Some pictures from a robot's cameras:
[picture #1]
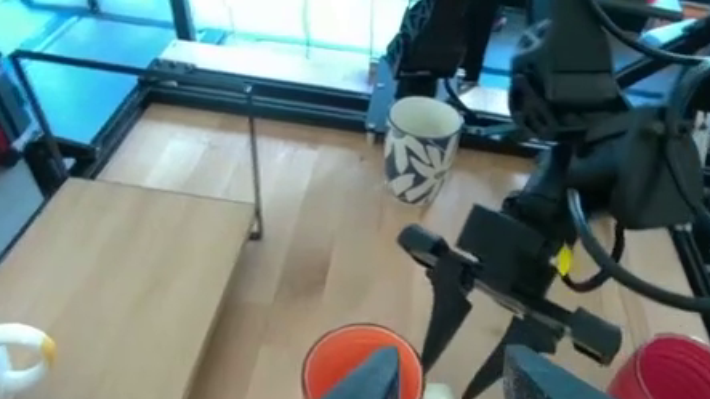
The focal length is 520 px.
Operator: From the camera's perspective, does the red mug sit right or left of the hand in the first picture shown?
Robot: right
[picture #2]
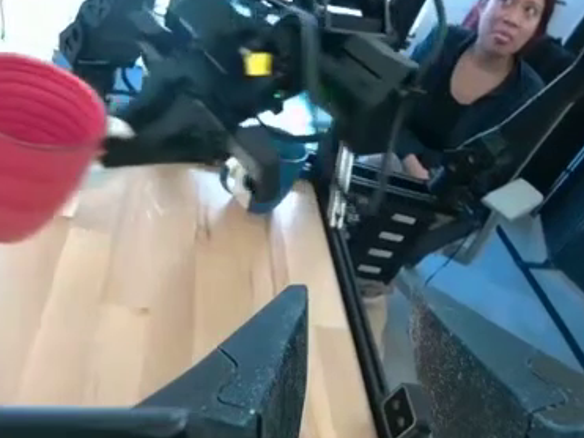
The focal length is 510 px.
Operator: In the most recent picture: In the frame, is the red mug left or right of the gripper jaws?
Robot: left
